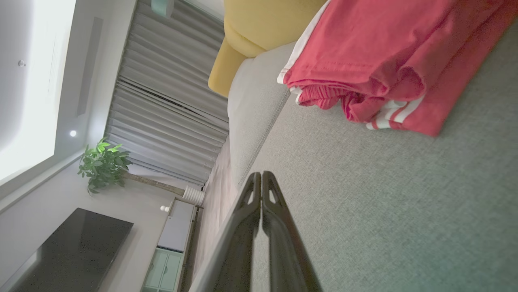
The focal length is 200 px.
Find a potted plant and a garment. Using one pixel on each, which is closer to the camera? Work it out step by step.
Potted plant: at (105, 162), depth ~ 300.1 cm
Garment: at (376, 65), depth ~ 12.2 cm
Compare the depths: 12.2 < 300.1
Answer: garment
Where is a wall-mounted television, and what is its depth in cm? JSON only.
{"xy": [67, 267], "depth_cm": 189.7}
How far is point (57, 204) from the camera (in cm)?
248.8
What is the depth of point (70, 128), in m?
3.022
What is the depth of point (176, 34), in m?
3.162
